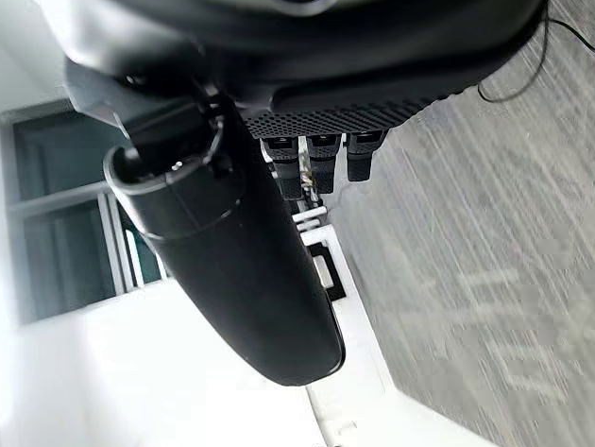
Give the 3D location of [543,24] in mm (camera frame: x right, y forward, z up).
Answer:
(544, 636, 440)

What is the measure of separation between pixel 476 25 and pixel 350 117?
34mm

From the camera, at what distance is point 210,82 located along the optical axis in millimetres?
52

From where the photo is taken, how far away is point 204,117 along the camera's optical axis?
5.1cm

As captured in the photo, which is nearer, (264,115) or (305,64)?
(305,64)

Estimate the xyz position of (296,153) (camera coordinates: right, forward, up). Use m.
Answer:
(-0.001, 0.138, 0.034)

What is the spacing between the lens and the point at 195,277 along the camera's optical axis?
0.060 m

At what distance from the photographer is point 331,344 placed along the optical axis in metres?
0.074

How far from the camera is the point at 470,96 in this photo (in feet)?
2.813

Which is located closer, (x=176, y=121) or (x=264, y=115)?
(x=176, y=121)

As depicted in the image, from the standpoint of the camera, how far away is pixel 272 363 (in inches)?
2.79

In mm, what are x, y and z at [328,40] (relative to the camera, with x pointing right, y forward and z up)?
(5, 46, 29)

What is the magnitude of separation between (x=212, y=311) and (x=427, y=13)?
2.70 inches

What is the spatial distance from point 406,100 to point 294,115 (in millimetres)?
26

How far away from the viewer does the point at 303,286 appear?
2.64 inches

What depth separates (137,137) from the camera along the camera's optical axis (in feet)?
0.165

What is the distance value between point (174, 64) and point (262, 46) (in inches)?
0.60

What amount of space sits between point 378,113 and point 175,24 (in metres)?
0.050

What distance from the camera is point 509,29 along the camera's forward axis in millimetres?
49
